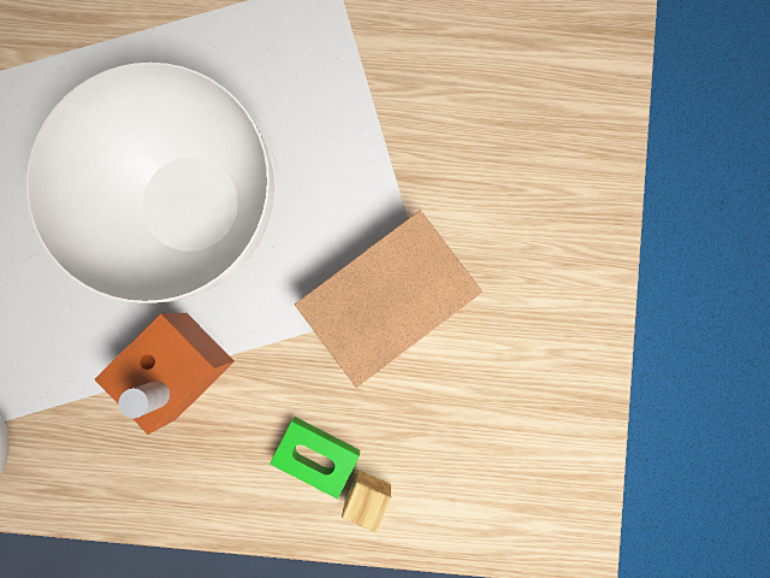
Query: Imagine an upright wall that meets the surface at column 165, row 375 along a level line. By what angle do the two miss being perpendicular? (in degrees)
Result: approximately 1°
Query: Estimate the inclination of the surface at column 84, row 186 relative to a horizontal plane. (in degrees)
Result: approximately 54°
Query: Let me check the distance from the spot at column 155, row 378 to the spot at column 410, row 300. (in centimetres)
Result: approximately 23 centimeters
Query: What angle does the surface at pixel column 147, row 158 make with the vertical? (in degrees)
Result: approximately 56°
